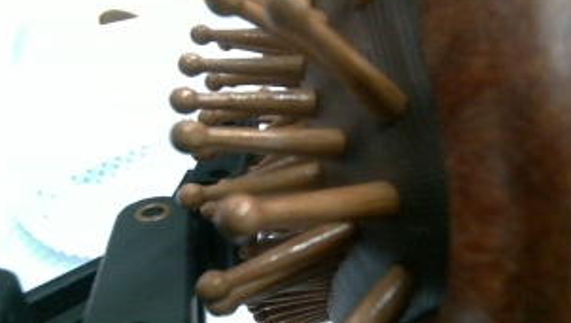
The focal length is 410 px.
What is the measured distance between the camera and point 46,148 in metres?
0.304

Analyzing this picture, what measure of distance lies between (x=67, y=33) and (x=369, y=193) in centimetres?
39.9

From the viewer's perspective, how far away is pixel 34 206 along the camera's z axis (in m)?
0.271

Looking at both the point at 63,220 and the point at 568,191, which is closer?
the point at 568,191

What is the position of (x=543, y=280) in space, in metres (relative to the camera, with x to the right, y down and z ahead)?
(0.029, 0.013, 0.043)

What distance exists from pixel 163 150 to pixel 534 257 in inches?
12.79

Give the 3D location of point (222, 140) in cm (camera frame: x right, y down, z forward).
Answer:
(-1.1, -0.4, 7.6)

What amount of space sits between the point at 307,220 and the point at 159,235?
3.2cm

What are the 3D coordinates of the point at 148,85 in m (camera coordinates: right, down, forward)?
(-0.122, -0.067, 0.382)

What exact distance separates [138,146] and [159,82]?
0.269 feet

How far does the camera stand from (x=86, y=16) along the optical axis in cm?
41.3

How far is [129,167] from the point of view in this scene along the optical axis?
32.0cm

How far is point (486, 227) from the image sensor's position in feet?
0.156

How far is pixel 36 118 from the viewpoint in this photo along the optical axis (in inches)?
12.48

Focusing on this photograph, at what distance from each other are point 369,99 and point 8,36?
388mm

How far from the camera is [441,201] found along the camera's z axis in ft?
0.192

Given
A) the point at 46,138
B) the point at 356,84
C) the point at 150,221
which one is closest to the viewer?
the point at 356,84

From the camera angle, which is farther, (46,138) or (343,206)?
(46,138)

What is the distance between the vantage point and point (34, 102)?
32.5 centimetres

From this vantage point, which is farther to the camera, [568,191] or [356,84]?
[356,84]

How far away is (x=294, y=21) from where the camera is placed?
0.211 feet

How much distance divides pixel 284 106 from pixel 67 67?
333 mm

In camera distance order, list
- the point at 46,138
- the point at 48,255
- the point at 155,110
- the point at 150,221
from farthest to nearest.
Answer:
the point at 155,110 → the point at 46,138 → the point at 48,255 → the point at 150,221
